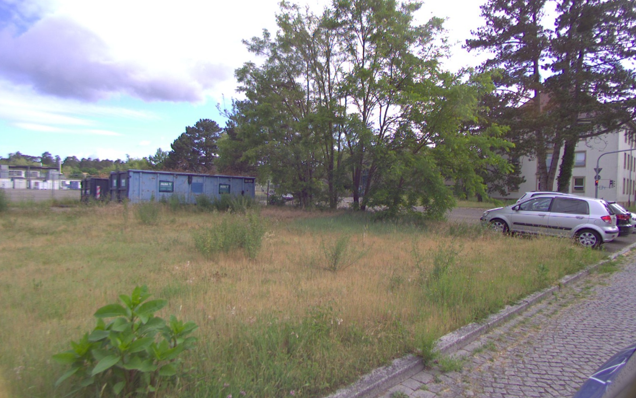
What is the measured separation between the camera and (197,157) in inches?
2980

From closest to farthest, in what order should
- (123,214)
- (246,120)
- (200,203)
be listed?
1. (123,214)
2. (200,203)
3. (246,120)

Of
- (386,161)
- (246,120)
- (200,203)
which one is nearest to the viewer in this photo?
(386,161)

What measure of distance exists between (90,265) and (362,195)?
1059cm

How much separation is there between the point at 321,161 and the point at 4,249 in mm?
11815

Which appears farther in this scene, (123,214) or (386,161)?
(386,161)

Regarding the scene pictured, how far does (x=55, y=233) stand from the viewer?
31.7 feet

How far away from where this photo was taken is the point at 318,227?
1157 cm

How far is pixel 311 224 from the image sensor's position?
480 inches

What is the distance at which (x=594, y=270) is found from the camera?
7834 millimetres

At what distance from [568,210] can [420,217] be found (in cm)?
450

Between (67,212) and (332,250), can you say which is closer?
(332,250)

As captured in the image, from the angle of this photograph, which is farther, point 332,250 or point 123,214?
point 123,214

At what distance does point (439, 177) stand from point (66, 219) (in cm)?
1288

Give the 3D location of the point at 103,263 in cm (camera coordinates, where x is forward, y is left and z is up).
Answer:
(661, 394, -113)

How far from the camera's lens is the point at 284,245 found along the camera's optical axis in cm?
882

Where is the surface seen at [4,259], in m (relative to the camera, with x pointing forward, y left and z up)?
(6.55, 5.74, -1.07)

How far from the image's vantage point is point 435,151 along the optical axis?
43.8ft

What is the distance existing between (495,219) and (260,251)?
8.15 meters

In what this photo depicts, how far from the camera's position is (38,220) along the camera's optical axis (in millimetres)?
11062

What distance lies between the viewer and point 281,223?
12064 mm

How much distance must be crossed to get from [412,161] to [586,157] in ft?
173

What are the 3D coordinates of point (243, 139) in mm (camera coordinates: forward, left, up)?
(16025, 3286, 2534)
